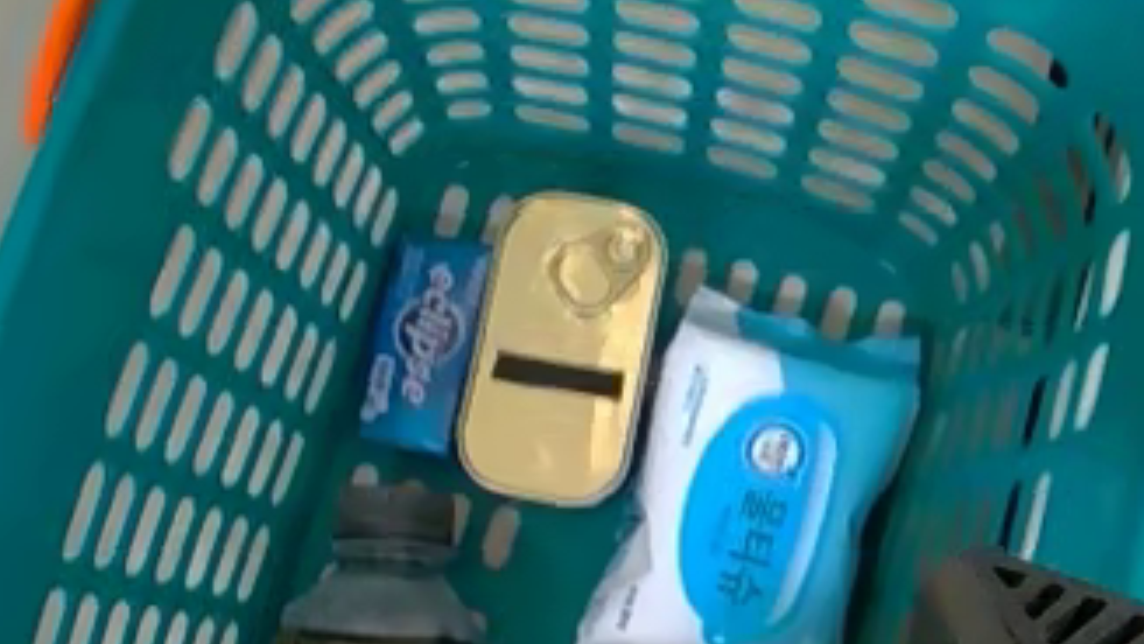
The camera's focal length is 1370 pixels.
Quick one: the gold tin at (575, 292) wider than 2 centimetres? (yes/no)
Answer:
yes
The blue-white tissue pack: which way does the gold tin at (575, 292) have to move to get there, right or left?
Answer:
right
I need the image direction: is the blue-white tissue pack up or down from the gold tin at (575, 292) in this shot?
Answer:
down
